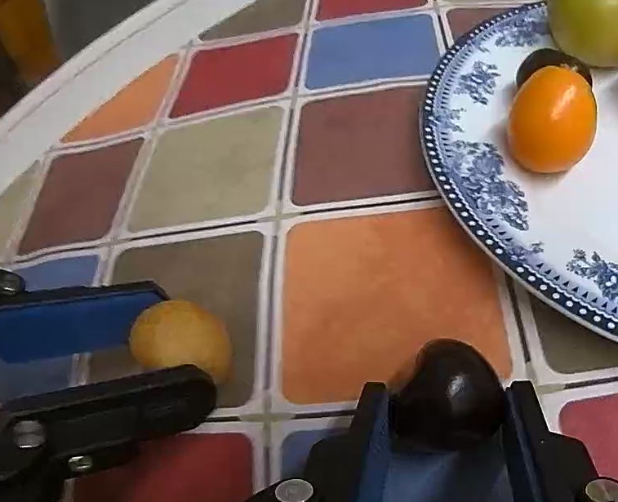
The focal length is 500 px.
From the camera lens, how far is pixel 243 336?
159 mm

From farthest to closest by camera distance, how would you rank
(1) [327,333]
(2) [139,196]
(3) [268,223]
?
(2) [139,196], (3) [268,223], (1) [327,333]

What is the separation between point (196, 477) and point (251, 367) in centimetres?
3.8

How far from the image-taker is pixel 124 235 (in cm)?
20.6

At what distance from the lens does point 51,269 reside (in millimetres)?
208

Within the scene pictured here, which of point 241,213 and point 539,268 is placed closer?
point 539,268

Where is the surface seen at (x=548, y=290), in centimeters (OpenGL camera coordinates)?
(6.4, -1.1, -12.4)

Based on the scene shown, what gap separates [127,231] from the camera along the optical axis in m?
0.21

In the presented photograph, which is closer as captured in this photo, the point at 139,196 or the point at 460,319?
the point at 460,319

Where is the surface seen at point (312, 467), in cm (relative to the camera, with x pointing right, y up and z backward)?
(-0.1, -4.0, -8.9)

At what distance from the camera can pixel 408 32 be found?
0.809ft

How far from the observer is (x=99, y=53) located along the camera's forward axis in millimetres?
347

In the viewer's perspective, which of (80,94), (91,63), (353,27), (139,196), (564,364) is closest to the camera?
(564,364)

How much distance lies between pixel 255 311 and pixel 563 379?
0.320ft

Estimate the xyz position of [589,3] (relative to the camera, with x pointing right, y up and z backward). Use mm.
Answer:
(109, 105, -166)

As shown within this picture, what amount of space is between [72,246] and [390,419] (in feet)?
0.55

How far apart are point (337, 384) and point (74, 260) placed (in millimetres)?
135

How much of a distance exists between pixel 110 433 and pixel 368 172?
13.1 cm

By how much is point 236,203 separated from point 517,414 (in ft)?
0.45

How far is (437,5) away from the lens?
10.24 inches

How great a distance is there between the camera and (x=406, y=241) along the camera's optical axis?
0.16 m

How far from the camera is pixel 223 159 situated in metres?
0.22

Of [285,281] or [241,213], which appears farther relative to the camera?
[241,213]
